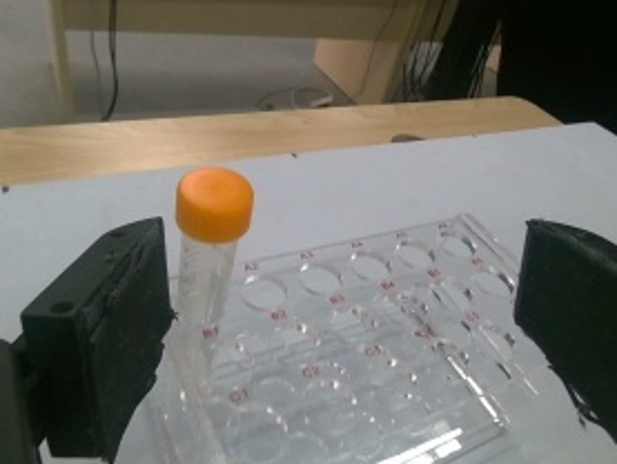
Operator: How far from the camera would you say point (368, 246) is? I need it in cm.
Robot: Roughly 20.5 cm from the viewpoint.
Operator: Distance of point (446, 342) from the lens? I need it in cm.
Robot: The depth is 17.6 cm.
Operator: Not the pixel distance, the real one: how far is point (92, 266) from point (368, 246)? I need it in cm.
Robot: They're about 14.3 cm apart.
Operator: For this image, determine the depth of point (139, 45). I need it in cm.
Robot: The depth is 212.8 cm.
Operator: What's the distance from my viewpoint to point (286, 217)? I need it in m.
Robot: About 0.321 m.
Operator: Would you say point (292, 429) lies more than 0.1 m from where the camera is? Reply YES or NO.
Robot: YES.
